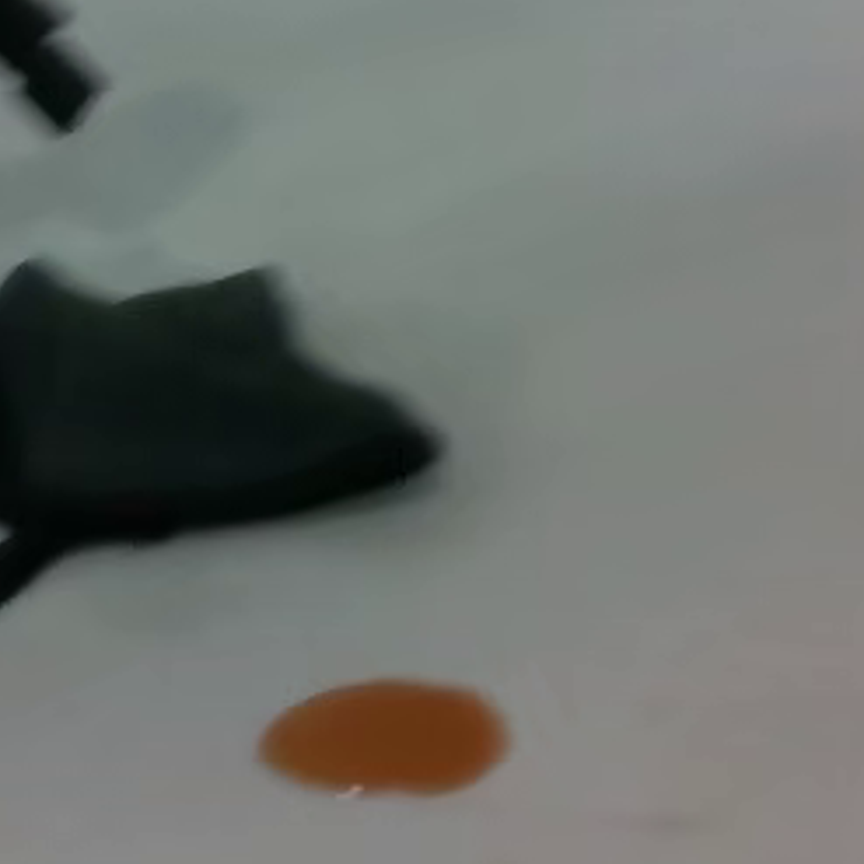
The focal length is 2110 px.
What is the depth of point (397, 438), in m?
0.50
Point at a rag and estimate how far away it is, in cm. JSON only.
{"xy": [180, 400], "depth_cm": 52.5}
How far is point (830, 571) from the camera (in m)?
0.45
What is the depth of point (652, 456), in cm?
49.9
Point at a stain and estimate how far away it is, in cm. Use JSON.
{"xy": [383, 732], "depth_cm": 43.1}
